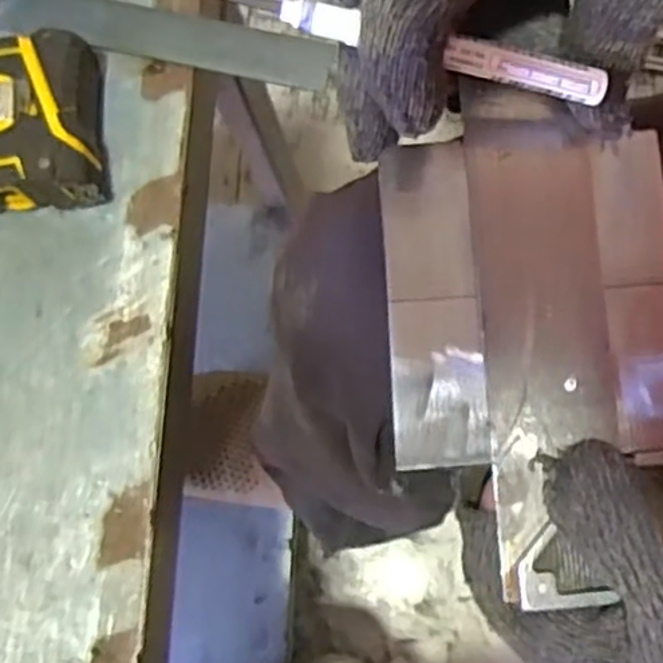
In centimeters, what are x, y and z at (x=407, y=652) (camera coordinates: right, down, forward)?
(7.8, 32.1, 84.3)

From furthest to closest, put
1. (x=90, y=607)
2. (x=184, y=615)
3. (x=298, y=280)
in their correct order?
(x=184, y=615), (x=90, y=607), (x=298, y=280)

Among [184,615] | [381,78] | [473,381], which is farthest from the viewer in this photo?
[184,615]

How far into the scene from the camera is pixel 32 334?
36.8cm

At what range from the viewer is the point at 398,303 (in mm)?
278

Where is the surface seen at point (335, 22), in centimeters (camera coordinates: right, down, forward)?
(0.1, -9.2, 24.3)

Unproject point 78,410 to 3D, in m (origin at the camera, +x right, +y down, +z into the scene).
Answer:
(-0.105, 0.032, 0.360)

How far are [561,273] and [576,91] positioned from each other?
0.201 ft

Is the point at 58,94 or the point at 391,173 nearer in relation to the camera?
the point at 391,173

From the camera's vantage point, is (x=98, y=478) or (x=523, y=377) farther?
(x=98, y=478)

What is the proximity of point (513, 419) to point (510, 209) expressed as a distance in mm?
72

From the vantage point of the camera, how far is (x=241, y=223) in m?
0.799

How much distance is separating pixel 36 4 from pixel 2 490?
0.223 metres

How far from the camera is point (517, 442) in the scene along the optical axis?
0.885ft

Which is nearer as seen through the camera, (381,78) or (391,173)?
(381,78)

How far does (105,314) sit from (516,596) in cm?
20.8

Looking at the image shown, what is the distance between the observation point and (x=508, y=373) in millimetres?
273

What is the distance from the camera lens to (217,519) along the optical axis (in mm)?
728

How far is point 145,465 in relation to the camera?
0.353 metres

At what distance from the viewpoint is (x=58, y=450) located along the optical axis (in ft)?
1.173

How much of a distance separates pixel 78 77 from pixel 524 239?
207 millimetres

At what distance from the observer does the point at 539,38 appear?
0.289 metres

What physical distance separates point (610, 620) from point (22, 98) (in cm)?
30.2
